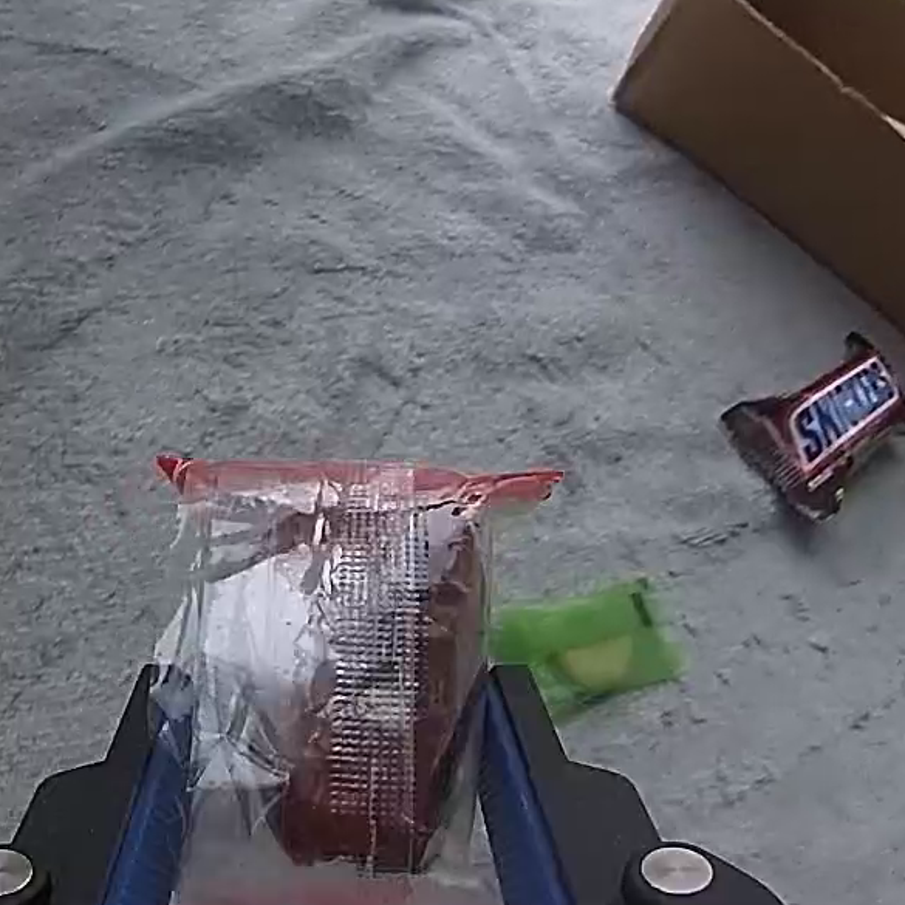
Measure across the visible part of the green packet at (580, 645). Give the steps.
Real size ≈ 2.3 cm
Edge pixels: (564, 598), (599, 698)
Apparent size = √((599 − 564)² + (698 − 598)²) = 106 px
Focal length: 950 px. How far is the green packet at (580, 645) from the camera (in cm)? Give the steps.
Depth = focal length × real size / apparent size = 950 × 2.3 / 106 = 20.6 cm
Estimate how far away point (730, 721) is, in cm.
20.1
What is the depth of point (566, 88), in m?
0.31
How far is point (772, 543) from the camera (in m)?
0.23
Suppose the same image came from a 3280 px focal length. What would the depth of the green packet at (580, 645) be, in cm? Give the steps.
Depth = focal length × real size / apparent size = 3280 × 2.3 / 106 = 71.2 cm
